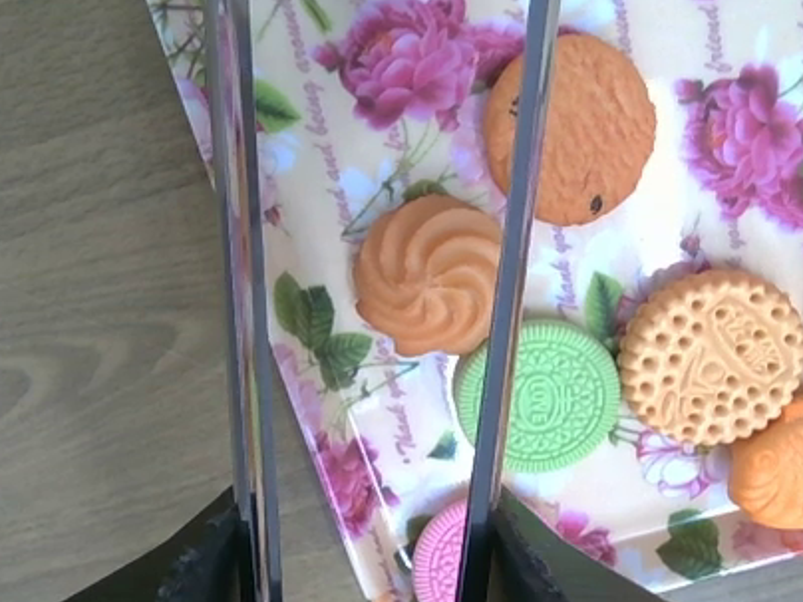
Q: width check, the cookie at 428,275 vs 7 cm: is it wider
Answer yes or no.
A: No.
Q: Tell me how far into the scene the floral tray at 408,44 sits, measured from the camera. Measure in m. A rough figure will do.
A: 0.18 m.
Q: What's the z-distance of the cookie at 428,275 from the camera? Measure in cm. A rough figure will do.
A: 19 cm.
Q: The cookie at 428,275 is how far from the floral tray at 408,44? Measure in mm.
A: 54 mm.
